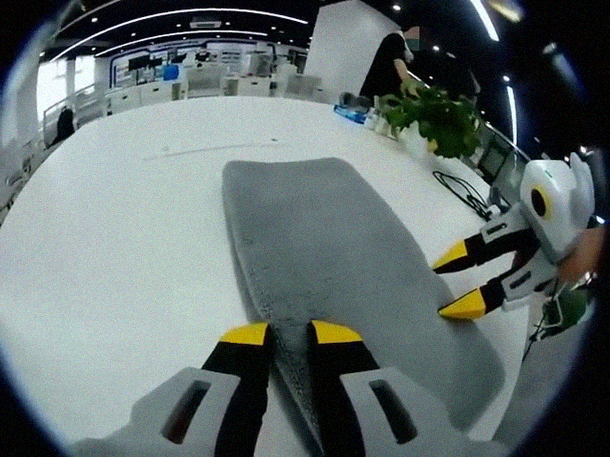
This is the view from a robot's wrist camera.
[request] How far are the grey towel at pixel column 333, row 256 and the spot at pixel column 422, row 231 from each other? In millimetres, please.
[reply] 175 mm
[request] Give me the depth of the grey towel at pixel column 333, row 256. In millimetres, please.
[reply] 164 mm
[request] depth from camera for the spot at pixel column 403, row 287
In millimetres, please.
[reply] 156 mm
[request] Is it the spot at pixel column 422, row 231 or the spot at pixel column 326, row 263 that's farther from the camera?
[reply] the spot at pixel column 422, row 231
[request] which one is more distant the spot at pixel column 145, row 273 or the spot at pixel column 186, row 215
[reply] the spot at pixel column 186, row 215
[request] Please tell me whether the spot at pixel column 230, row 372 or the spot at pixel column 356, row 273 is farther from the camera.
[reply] the spot at pixel column 356, row 273
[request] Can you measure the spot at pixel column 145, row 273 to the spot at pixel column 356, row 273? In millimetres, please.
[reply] 174 mm
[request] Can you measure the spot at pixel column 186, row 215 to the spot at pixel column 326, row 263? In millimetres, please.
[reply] 142 mm
